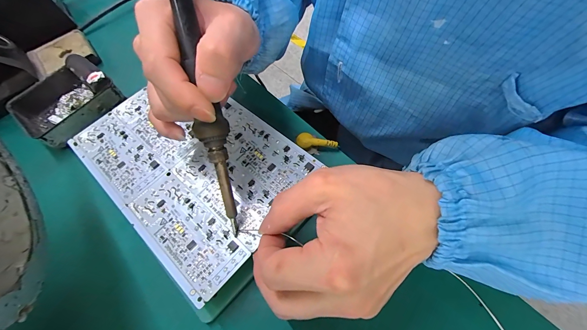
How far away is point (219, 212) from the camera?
20.6cm

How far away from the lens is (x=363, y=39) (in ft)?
0.717

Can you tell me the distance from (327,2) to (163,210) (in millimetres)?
212

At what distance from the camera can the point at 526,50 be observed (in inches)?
6.71

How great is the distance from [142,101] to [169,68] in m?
0.152

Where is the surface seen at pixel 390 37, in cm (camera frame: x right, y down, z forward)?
(7.6, -10.0, 20.6)

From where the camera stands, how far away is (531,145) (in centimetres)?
12.8

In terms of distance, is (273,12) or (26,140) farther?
(26,140)

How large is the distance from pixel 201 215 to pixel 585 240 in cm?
22.8

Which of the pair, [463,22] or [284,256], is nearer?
[284,256]

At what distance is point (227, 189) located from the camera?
183 mm

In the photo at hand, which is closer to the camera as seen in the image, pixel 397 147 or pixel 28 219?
pixel 28 219

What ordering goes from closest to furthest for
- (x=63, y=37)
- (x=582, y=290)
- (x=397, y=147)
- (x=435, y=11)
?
(x=582, y=290), (x=435, y=11), (x=397, y=147), (x=63, y=37)

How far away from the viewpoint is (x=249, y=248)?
191 millimetres

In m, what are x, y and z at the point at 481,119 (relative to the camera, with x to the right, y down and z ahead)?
(0.161, -0.039, 0.227)

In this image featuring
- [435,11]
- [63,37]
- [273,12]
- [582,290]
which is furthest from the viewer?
[63,37]

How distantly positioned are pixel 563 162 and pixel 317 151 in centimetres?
16.5

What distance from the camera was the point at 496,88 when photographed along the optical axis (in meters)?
0.205

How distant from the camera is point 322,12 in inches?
8.69

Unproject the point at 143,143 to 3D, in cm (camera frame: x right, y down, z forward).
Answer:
(-13.8, -2.0, 24.3)

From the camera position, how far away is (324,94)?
0.303 meters

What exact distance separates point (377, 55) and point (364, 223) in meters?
0.158

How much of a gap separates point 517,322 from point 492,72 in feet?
0.565
